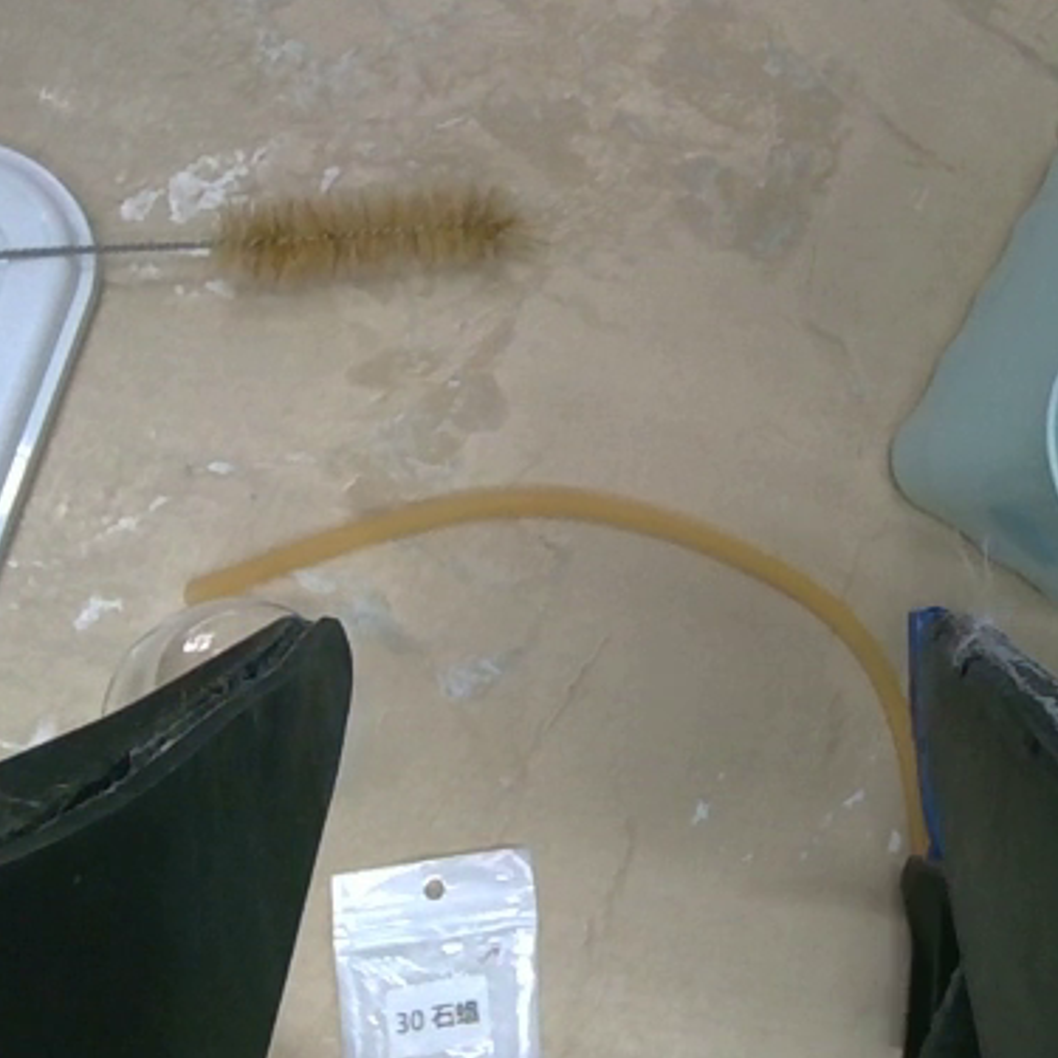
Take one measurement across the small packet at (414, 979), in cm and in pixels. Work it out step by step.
True size ≈ 5.8 cm
Edges: (338, 982), (535, 975)
Size in the image = √((535 − 338)² + (982 − 975)²) = 197 px
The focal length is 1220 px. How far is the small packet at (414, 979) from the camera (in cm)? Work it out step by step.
Depth = focal length × true size ÷ size in the image = 1220 × 5.8 ÷ 197 = 35.9 cm
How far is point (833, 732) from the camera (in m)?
0.408
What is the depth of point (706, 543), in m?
0.397
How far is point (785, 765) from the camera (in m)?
0.401
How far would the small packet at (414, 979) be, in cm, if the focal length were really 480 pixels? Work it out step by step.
Depth = focal length × true size ÷ size in the image = 480 × 5.8 ÷ 197 = 14.1 cm
